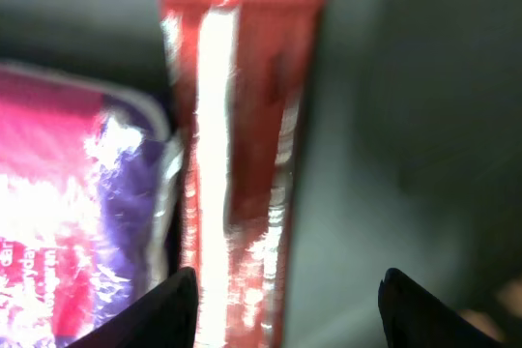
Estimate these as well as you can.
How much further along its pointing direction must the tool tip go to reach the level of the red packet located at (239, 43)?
0.042m
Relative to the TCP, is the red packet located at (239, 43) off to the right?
Nope
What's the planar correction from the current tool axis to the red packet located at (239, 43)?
Left 0.015m, then up 0.066m
